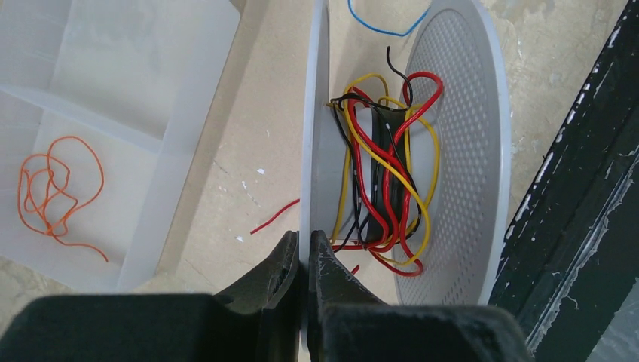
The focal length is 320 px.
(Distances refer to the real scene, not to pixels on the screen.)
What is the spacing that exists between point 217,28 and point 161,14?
0.272ft

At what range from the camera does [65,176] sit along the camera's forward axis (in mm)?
334

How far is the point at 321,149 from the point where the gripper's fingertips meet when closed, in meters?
0.043

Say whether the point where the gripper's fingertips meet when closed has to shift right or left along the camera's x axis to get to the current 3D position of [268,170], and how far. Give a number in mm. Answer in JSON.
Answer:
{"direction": "left", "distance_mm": 46}

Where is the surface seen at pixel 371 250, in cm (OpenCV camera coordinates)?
(2.7, 3.7, 18.3)

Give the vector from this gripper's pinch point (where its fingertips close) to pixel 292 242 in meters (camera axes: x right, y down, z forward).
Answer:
(-0.004, -0.003, -0.024)

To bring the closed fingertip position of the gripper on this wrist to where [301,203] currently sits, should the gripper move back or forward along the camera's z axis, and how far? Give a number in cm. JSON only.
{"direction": "back", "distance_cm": 4.2}

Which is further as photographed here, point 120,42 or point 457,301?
point 120,42

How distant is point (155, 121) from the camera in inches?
12.57

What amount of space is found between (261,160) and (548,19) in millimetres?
280

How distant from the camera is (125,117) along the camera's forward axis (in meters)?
0.323

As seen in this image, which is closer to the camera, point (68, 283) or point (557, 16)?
point (557, 16)

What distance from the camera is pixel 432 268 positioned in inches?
6.11

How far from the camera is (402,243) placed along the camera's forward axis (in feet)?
0.535

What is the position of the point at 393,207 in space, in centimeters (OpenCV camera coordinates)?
(3.4, 1.2, 16.0)

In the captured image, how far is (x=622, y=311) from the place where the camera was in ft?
0.922

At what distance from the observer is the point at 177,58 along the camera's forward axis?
12.24 inches

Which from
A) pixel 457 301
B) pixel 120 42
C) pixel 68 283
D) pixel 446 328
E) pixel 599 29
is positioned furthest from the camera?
pixel 120 42

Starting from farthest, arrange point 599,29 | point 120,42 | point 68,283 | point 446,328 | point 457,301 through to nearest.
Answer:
point 120,42
point 68,283
point 599,29
point 457,301
point 446,328

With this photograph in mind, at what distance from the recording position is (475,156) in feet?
0.402

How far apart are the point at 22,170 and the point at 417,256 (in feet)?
1.327

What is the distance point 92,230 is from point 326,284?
0.353 m

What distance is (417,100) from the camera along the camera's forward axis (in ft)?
0.576

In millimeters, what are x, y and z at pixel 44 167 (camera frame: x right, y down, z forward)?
(-293, -17, 335)

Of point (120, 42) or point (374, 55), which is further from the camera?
point (120, 42)

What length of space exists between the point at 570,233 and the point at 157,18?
16.94 inches

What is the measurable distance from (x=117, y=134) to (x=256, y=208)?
0.138 m
